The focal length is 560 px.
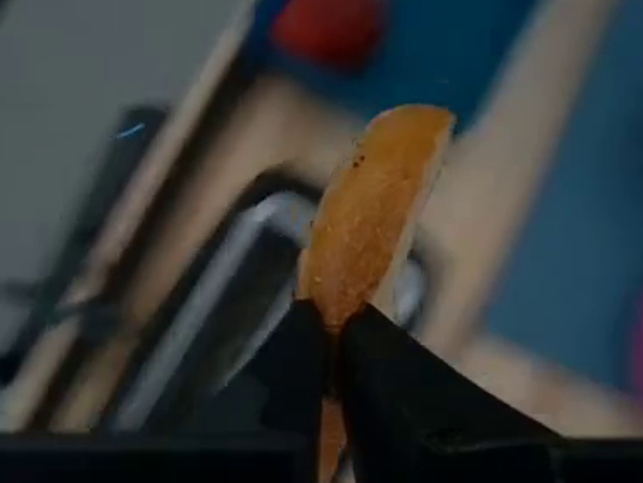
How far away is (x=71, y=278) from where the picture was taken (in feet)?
1.400

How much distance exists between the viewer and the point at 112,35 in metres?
1.285

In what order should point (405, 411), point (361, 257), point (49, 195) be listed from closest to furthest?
point (405, 411) < point (361, 257) < point (49, 195)

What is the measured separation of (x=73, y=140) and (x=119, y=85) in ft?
0.546

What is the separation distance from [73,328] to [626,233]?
1.378 feet

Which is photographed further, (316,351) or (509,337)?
(509,337)

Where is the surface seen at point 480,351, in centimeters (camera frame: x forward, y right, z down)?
(41.3, 11.4, 7.9)

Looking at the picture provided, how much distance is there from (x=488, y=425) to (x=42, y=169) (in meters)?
1.362

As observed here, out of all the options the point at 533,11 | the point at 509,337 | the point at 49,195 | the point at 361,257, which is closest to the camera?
the point at 361,257

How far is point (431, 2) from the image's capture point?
1.538 feet

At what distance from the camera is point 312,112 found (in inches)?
17.90

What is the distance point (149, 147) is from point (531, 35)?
0.328 metres

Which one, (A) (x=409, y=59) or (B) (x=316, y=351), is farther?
(A) (x=409, y=59)

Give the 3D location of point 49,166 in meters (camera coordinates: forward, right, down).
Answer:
(1.238, -0.625, -0.172)

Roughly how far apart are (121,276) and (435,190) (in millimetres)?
252

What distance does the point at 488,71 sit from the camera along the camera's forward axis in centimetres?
45.4

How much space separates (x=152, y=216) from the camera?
17.15 inches

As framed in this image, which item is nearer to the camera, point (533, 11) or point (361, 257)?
point (361, 257)

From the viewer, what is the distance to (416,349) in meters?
0.083

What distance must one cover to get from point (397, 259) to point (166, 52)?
1.299m

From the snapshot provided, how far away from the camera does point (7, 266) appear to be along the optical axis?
120.9 centimetres

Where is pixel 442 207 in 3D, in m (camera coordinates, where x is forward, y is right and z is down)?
(0.434, 0.092, -0.026)

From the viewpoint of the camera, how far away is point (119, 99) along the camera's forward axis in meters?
1.252
